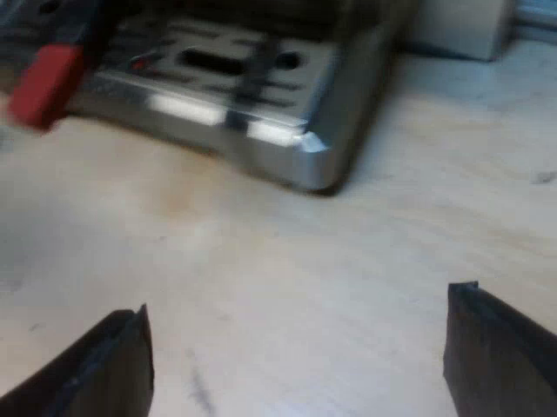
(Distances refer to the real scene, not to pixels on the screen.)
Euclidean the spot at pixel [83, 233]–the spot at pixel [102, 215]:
0.019 meters.
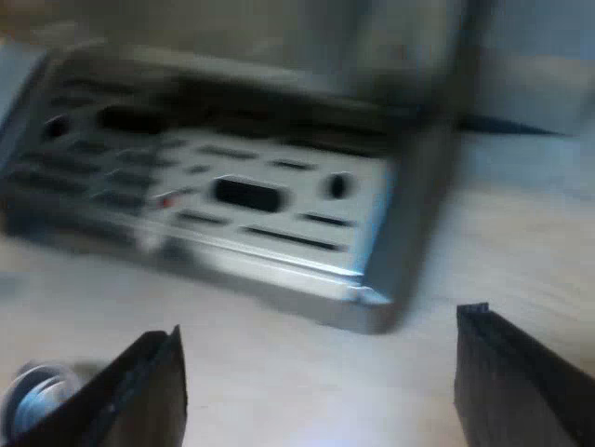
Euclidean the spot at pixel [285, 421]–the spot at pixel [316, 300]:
0.086 meters.
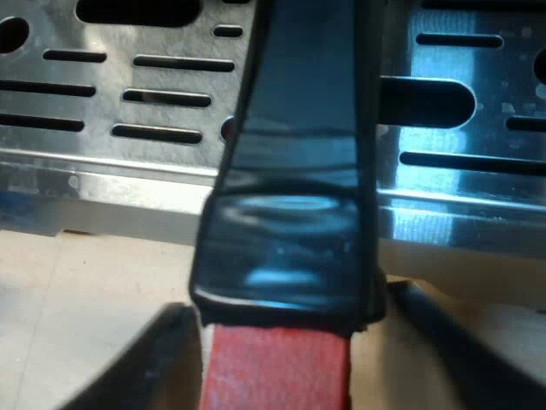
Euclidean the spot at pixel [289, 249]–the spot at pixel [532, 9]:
0.157 meters.
